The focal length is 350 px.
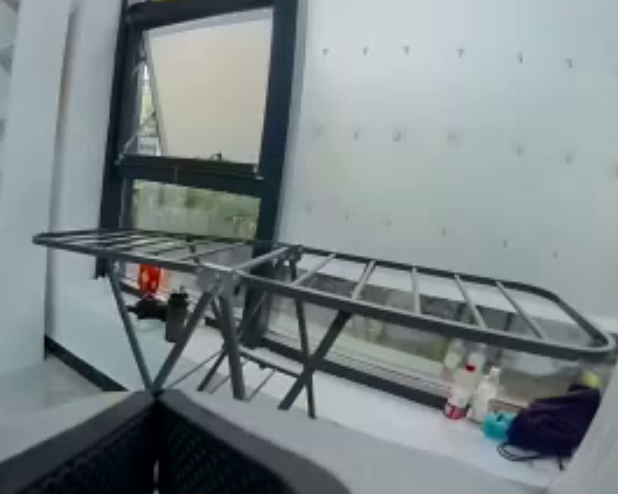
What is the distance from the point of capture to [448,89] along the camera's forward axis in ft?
4.104

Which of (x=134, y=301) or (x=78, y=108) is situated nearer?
(x=78, y=108)

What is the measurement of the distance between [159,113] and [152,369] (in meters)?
1.296

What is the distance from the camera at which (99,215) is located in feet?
5.170

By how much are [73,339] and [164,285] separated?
536mm

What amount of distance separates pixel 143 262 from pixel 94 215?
1.146 metres

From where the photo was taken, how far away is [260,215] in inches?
54.29

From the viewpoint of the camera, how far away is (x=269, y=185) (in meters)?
1.361

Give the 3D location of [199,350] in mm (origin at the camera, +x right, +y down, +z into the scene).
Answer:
(-394, 405, 1291)

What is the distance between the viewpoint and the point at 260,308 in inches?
56.30

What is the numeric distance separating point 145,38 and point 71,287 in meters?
1.404

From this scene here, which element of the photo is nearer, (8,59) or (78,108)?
(8,59)

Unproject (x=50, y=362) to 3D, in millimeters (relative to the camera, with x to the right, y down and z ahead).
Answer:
(-1233, 629, 1404)

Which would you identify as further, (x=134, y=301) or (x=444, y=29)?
(x=134, y=301)

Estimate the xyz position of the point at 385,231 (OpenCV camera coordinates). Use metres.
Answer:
(0.282, -0.053, 1.373)

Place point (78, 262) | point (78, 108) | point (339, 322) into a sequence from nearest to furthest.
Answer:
point (339, 322) → point (78, 108) → point (78, 262)

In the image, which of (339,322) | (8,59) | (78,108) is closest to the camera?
(339,322)

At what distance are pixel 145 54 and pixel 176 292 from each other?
129.0cm

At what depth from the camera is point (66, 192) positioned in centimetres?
134.9

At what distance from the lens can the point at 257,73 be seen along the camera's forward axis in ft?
4.855

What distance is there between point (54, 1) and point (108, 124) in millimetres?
667

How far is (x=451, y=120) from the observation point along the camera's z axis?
126.3 centimetres

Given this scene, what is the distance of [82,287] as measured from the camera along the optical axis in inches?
59.27
